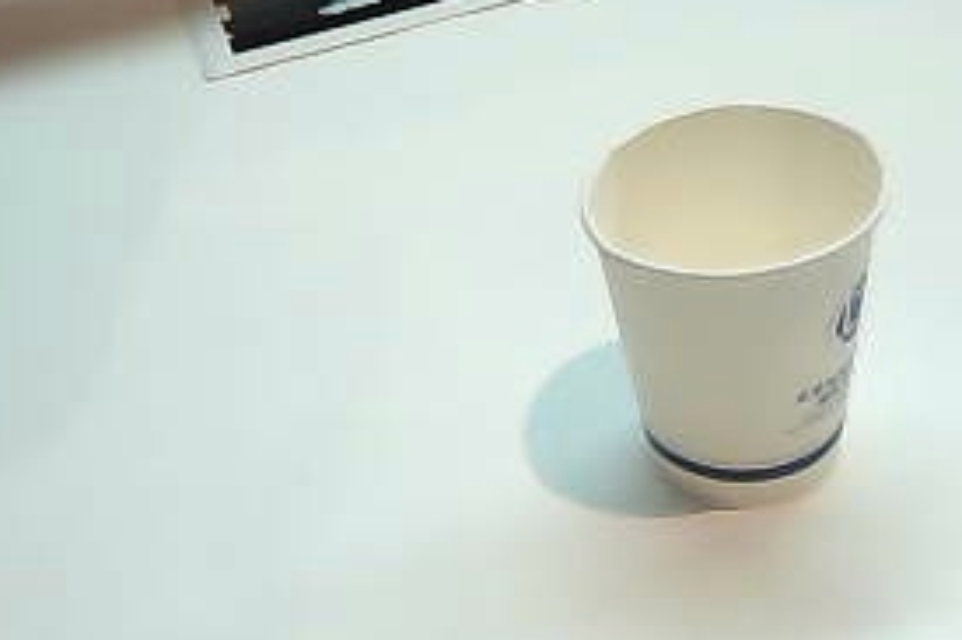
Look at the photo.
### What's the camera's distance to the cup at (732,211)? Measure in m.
roughly 0.418 meters

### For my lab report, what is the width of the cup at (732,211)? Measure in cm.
roughly 6.1 centimeters

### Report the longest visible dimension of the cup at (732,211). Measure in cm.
roughly 10.1 centimeters

